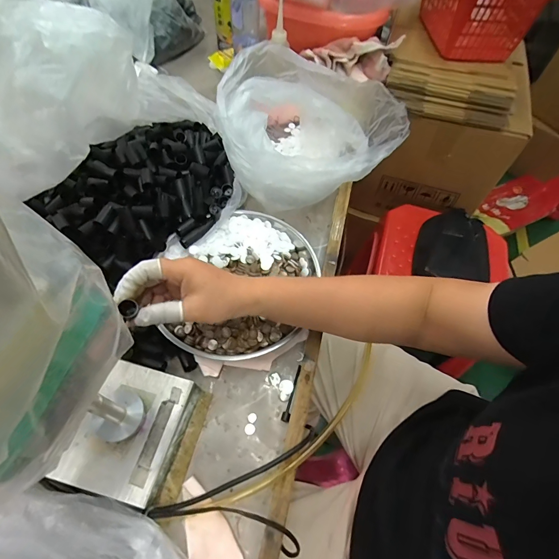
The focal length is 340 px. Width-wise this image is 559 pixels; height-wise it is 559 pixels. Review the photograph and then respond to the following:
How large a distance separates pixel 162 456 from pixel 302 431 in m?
0.15

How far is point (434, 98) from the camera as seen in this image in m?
0.68

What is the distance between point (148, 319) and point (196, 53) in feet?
2.29

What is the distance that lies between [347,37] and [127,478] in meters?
0.81

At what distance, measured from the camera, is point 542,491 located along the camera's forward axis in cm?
20.5

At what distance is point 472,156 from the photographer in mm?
752

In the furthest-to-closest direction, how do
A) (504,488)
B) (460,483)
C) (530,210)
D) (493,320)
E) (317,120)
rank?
(530,210), (317,120), (493,320), (460,483), (504,488)

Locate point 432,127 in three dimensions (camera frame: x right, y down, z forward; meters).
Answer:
(0.325, -0.321, 0.717)

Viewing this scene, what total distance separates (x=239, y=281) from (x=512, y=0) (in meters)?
0.71

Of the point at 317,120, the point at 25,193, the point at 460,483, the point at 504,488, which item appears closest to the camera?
the point at 504,488

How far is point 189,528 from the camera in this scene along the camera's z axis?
342 mm

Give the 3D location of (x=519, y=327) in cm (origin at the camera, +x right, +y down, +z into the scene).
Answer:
(19.4, 3.8, 27.4)

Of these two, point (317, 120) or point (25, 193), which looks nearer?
point (25, 193)

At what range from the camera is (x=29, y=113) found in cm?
30.7

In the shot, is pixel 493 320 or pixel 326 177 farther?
pixel 326 177

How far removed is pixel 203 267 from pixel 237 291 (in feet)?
0.14

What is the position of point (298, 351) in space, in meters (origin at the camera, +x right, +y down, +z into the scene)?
(0.026, 0.096, 0.454)

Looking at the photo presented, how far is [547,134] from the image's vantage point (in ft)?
4.26

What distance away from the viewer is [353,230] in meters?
1.06

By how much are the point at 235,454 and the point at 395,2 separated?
83.3 cm

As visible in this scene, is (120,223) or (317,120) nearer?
(120,223)

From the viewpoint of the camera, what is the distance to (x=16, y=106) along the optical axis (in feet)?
0.98

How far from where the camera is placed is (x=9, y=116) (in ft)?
0.99
